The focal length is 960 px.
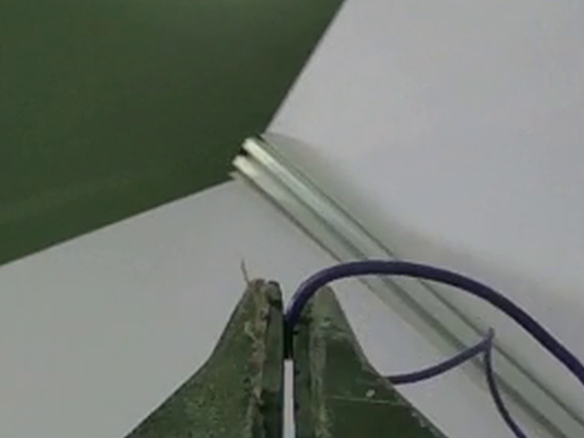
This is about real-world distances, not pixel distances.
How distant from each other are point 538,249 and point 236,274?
23.9 centimetres

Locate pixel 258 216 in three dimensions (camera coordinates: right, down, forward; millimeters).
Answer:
(-29, -3, 831)

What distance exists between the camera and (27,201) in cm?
220.8

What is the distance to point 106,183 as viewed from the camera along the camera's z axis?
7.094ft

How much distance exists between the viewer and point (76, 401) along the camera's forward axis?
548 millimetres

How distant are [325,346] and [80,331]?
514 millimetres

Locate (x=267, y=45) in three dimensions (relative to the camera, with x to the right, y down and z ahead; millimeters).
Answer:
(-52, -373, 2023)

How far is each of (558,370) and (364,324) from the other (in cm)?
16.1

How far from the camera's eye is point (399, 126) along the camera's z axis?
789mm

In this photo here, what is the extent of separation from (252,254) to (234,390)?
0.672 meters

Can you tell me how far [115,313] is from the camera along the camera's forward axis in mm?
635

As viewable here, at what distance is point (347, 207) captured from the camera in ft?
2.743

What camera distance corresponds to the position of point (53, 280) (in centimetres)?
63.9

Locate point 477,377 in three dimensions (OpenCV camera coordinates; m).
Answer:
(0.153, 0.130, 0.792)

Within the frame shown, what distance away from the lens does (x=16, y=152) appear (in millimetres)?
2177

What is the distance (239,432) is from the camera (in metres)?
0.087
